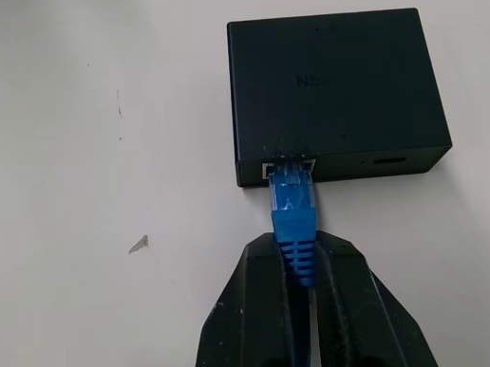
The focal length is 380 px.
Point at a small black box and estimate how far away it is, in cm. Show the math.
Location: (335, 91)
Endpoints: (233, 104), (437, 89)
Size in the image = √((437 − 233)² + (104 − 89)²) = 205 px
True size ≈ 5.2 cm
Depth = focal length × true size ÷ size in the image = 380 × 5.2 ÷ 205 = 9.6 cm
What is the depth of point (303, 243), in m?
0.091
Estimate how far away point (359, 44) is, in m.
0.097
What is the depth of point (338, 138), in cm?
9.0
